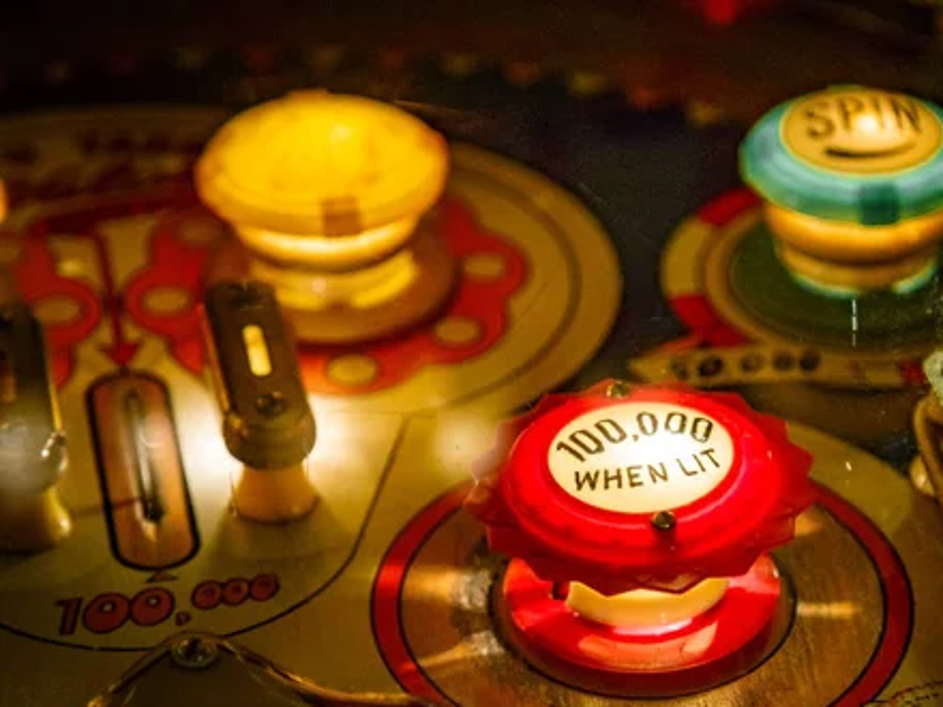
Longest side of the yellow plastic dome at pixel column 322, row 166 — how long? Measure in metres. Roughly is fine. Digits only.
0.07
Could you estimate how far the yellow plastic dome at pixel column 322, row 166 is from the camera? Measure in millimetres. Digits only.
824
